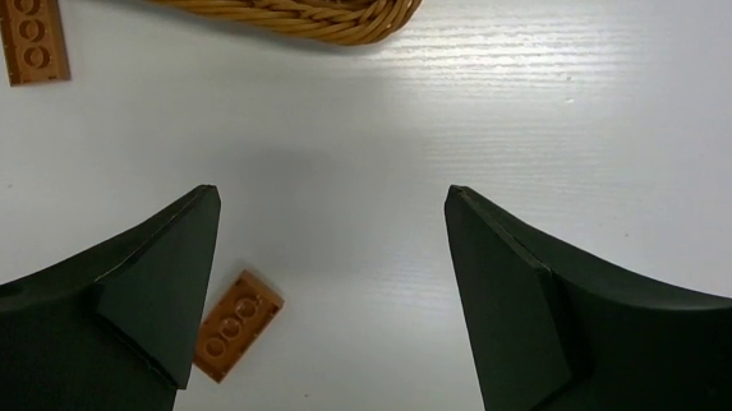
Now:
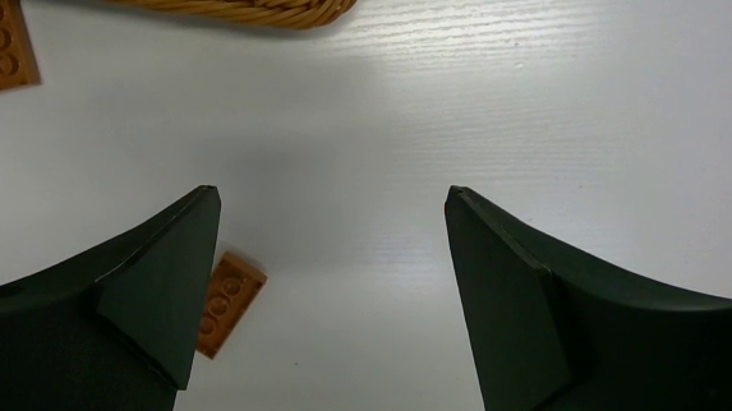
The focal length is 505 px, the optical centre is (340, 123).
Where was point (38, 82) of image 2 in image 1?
[68, 77]
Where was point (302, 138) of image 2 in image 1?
[333, 158]
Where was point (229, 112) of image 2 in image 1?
[260, 125]
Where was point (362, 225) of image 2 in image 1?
[388, 255]
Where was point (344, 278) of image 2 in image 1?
[365, 310]
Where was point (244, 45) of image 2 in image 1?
[282, 56]
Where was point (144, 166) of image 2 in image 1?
[167, 174]
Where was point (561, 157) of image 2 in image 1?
[607, 202]
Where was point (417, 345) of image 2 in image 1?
[436, 388]
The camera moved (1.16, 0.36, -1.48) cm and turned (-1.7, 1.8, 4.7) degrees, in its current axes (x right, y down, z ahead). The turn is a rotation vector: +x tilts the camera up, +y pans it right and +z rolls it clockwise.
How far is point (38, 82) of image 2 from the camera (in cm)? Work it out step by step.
Match in image 1: (68, 77)
Lens distortion: small
Without the rotation = (68, 77) rotated by (1.7, -1.8, -4.7) degrees = (43, 85)
Disparity in x = 43 - 38 = 5 px, too small to triangulate
Depth ~ 30.7 cm
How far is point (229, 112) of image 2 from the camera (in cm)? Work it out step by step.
Match in image 1: (260, 125)
Lens distortion: small
Without the rotation = (260, 125) rotated by (1.7, -1.8, -4.7) degrees = (243, 117)
Disparity in x = 243 - 229 = 14 px
Pixels from centre = 243 - 340 = -97 px
Depth = (focal length * move right - pixels from centre * move ahead) / disparity = (505 * 1.16 - (-97) * (-1.48)) / 14 = (585.8 - 143.56) / 14 = 442.24 / 14 = 31.6 cm
